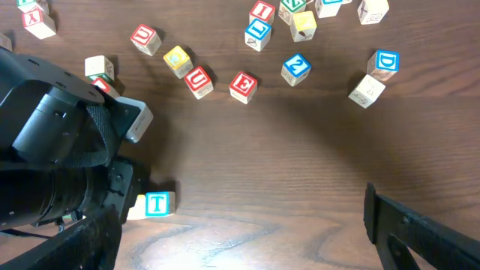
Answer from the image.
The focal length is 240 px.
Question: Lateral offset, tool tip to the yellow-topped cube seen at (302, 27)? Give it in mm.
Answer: right by 95

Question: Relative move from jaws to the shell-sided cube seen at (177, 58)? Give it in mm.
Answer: left by 91, up by 23, forward by 299

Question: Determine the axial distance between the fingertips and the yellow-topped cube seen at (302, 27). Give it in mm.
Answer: 325

